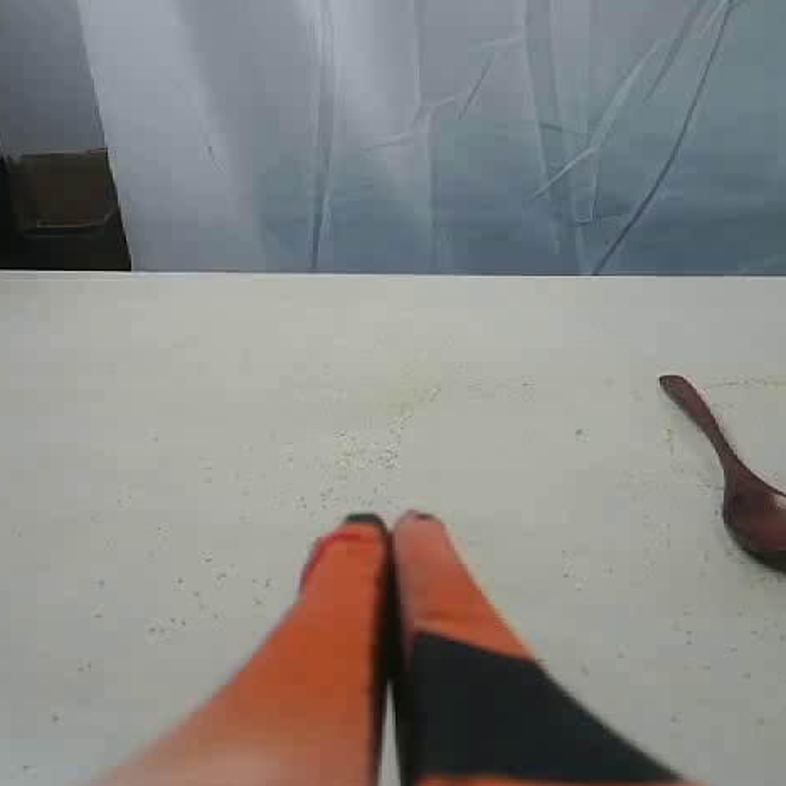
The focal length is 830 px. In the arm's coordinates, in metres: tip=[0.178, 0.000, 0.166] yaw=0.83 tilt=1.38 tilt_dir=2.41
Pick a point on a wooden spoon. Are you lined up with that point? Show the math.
Wooden spoon: at (741, 473)
Spot straight below the gripper: below the picture
Offset right in the picture ≈ 0.180 m
Offset up in the picture ≈ 0.252 m
Picture right, in the arm's axes = (cos(yaw), sin(yaw)) = (cos(0.83), sin(0.83)) = (0.675, 0.738)
Picture up, in the arm's axes = (-sin(yaw), cos(yaw)) = (-0.738, 0.675)
Move = offset right · picture right + offset up · picture up = 0.180 · (0.675, 0.738) + 0.252 · (-0.738, 0.675) = (-0.064, 0.303) m
Target = tip + move = (0.178, 0.000) + (-0.064, 0.303) = (0.114, 0.303) m
Length of the move = √((-0.064)² + 0.303²) = 0.310 m
Lined up (within 0.02 m)? 0.310 ≥ 0.02, so no
